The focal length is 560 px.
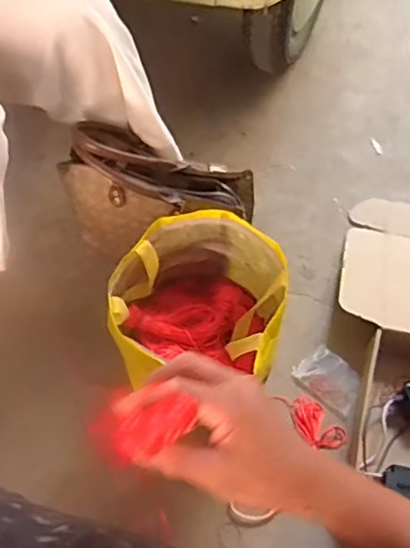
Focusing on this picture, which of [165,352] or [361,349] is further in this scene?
[361,349]

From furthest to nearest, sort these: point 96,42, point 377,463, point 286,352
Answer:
point 286,352
point 377,463
point 96,42

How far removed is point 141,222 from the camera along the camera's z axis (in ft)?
2.960

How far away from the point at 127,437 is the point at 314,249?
29.35 inches

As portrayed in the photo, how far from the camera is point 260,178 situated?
1137 millimetres

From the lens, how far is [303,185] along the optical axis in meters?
1.139

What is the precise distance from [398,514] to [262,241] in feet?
1.458

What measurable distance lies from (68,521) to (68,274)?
0.571m

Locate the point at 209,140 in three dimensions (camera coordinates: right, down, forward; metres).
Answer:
(0.008, -0.281, 1.199)

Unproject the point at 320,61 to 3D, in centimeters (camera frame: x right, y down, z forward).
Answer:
(26.2, -48.0, 129.7)

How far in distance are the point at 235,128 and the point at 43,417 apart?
2.341 ft

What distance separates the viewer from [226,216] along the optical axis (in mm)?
785

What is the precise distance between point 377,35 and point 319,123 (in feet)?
0.938

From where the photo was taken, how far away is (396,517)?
390mm

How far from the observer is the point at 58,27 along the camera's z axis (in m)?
0.688

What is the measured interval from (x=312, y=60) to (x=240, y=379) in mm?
1093

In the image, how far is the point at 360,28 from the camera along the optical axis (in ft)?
4.355

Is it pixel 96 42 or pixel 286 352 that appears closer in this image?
pixel 96 42

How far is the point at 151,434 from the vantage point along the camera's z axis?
0.356 meters

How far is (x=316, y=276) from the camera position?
1021mm

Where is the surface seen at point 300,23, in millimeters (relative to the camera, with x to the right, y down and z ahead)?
(197, -515, 1185)

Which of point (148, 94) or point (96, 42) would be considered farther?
point (148, 94)

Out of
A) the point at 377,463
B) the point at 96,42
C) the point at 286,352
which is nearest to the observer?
the point at 96,42
